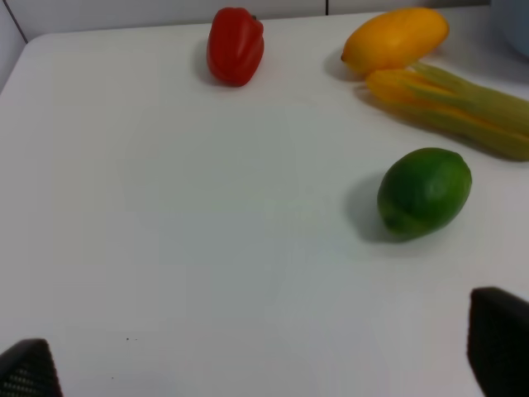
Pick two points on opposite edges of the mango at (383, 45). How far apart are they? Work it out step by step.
Real span ~ 11.5 cm
Edge pixels: (346, 64), (442, 16)
Apparent span = sqrt((442 - 346)**2 + (64 - 16)**2) = 107 px
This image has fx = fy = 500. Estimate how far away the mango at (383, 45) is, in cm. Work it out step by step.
Distance from the camera = focal length * real span / apparent span = 500 * 11.5 / 107 = 53.7 cm
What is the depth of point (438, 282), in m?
0.400
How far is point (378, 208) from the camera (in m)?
0.418
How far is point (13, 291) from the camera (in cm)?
41.9
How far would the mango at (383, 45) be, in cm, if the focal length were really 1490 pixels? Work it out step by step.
Distance from the camera = focal length * real span / apparent span = 1490 * 11.5 / 107 = 160.1 cm
